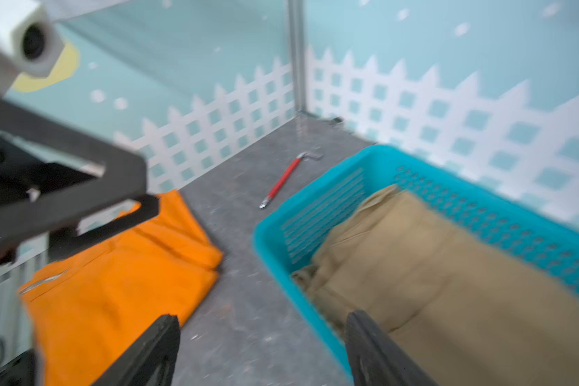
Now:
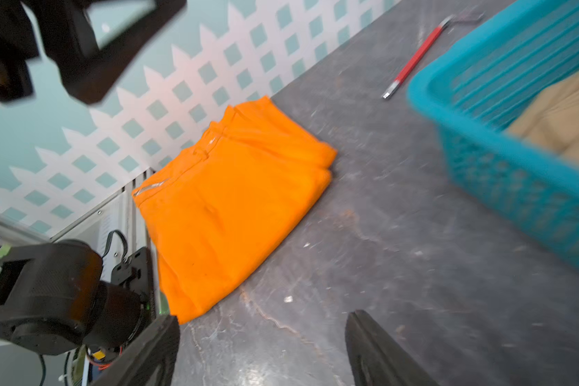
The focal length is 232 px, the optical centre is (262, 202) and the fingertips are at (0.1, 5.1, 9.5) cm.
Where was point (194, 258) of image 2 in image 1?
[86, 362]
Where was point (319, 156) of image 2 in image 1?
[208, 259]
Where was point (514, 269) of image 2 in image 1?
[316, 347]
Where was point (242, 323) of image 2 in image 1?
out of view
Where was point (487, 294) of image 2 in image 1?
[302, 367]
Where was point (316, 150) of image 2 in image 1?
[206, 254]
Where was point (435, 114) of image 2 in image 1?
[262, 259]
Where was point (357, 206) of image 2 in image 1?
[234, 299]
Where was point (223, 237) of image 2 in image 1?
[119, 337]
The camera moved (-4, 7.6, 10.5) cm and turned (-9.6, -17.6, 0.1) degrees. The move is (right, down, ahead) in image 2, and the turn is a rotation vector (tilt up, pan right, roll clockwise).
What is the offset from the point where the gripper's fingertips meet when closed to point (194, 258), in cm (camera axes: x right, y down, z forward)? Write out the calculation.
Same point in image 1: (86, 362)
Lens distortion: small, but non-square pixels can throw off triangulation
Depth by eye ≈ 29.5 cm
Right of the camera ≈ -8.6 cm
Down from the camera ≈ 6.6 cm
From the fingertips = (right, down, depth) − fingertips = (-8.6, 6.6, 29.5) − (0.1, 5.1, 9.5) = (-8.7, 1.5, 20.0) cm
Between the fingers? no
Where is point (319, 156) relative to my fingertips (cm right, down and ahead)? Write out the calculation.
Same point in image 1: (208, 259)
Lens distortion: small, but non-square pixels can throw off triangulation
Depth by eye ≈ 30.3 cm
Right of the camera ≈ 7.4 cm
Down from the camera ≈ -5.6 cm
From the fingertips = (right, down, depth) − fingertips = (7.4, -5.6, 30.3) − (0.1, 5.1, 9.5) = (7.3, -10.7, 20.8) cm
Between the fingers? no
